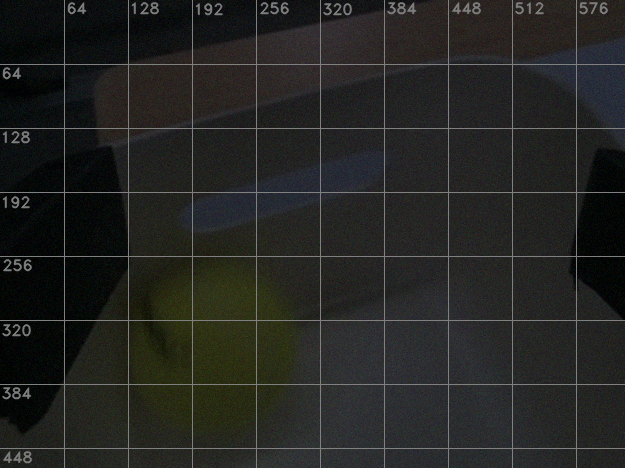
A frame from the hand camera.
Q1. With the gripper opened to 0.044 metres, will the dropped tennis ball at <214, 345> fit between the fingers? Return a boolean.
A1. false

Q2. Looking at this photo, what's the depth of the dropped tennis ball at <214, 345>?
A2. 0.207 metres

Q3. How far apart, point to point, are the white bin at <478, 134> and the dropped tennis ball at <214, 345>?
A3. 0.133 metres

